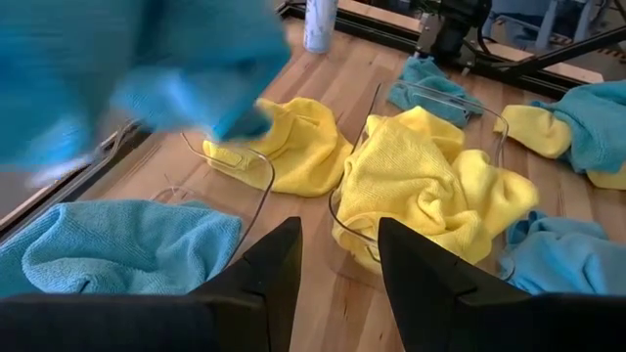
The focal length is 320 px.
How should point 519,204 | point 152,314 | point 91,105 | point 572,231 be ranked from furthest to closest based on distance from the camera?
point 572,231 > point 519,204 > point 91,105 > point 152,314

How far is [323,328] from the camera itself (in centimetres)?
31.7

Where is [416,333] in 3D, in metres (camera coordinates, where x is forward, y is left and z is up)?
(0.077, -0.025, -0.038)

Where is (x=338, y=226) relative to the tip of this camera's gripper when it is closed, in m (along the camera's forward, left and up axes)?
(0.194, -0.012, -0.026)

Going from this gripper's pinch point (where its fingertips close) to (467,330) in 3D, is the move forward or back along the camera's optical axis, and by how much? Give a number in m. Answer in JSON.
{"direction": "back", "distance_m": 0.054}

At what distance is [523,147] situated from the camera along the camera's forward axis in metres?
0.535

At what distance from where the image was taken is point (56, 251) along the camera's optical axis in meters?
0.252

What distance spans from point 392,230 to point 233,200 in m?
0.333

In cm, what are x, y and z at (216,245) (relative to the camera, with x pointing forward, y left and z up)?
(28.1, 8.8, -5.9)

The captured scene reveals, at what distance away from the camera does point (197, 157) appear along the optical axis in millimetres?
438

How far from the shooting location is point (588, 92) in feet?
1.718

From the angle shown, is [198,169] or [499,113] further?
[499,113]

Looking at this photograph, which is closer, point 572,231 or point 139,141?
point 572,231

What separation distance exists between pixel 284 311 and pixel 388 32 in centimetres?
77.1

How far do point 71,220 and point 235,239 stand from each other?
0.135m

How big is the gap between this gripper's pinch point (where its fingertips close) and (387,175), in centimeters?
22.3

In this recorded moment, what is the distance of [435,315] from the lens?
67 millimetres

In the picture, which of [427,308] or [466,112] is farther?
[466,112]

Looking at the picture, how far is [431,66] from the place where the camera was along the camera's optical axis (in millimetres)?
598

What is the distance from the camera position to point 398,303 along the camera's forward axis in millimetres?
87

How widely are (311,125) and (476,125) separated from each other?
0.996 ft

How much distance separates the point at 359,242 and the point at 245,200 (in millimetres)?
172

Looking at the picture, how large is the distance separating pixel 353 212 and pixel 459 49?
1.720 ft

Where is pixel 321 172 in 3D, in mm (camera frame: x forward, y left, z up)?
(436, -8, 9)

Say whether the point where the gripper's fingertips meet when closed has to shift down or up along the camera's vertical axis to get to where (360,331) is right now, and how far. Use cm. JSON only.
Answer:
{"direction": "down", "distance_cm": 13.5}

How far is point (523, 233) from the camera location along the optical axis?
405mm

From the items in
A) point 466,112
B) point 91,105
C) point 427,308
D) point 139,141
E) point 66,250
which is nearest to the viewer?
point 427,308
